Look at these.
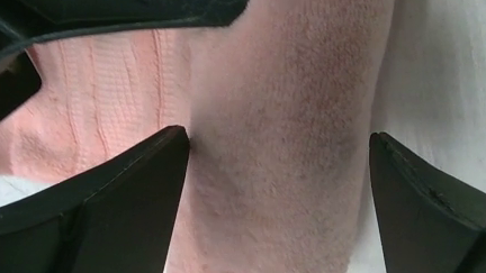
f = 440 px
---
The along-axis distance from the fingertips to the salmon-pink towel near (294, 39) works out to 2.0 cm.
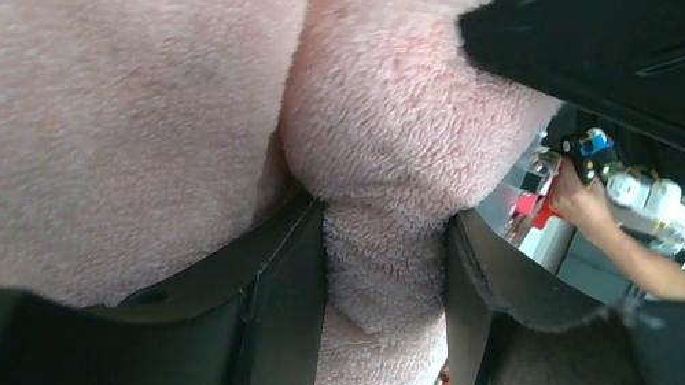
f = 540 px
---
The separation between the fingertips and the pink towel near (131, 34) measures 8.4 cm.
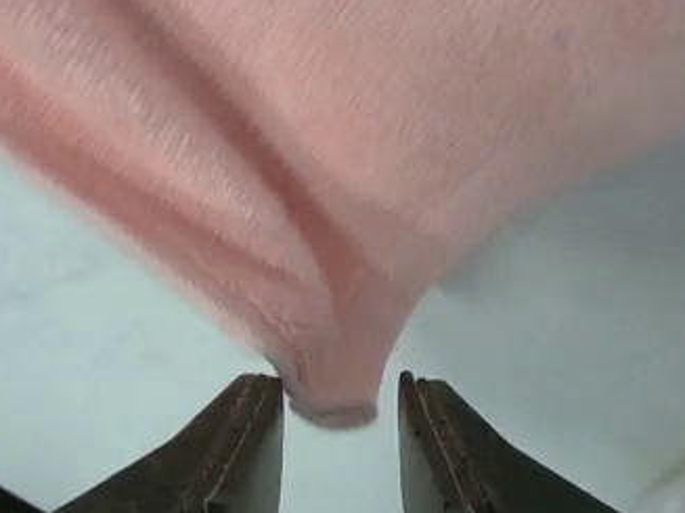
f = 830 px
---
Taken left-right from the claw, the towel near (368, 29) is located 0.8 cm right.
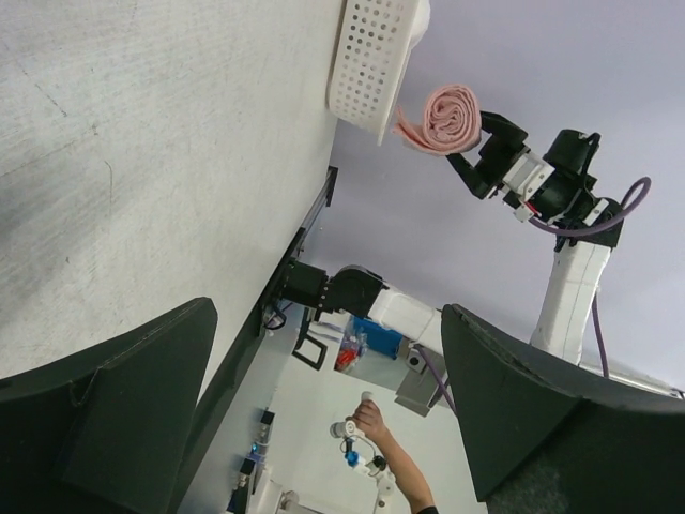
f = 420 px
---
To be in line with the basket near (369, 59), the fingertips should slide 3.4 cm right.
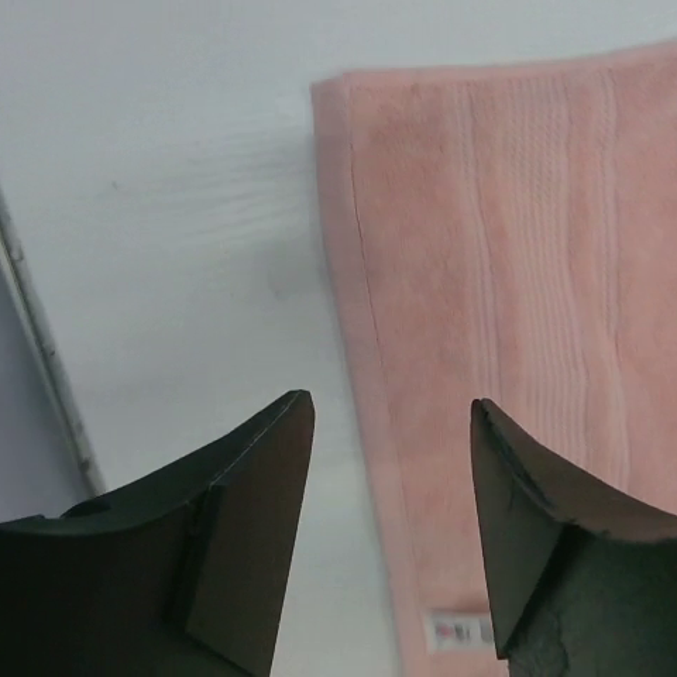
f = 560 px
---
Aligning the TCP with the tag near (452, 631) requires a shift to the right.
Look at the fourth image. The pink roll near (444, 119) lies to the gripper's right.
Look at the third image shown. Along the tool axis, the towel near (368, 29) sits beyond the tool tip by 5.8 cm.
